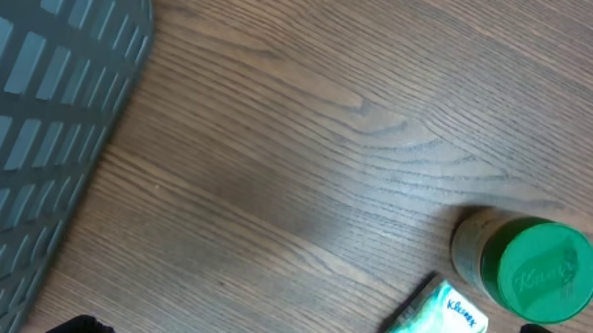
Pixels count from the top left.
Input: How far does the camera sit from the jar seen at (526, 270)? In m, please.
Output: Somewhere near 0.256 m.
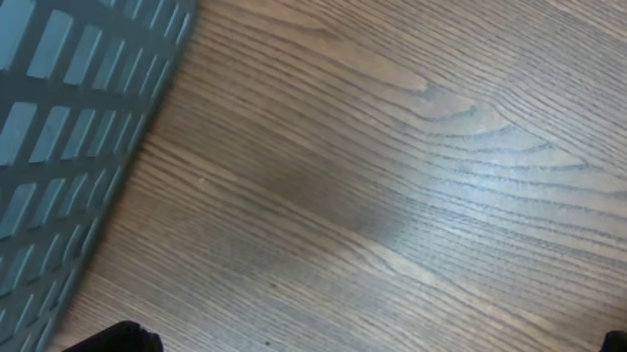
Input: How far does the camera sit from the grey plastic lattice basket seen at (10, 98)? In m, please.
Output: Somewhere near 0.181 m.
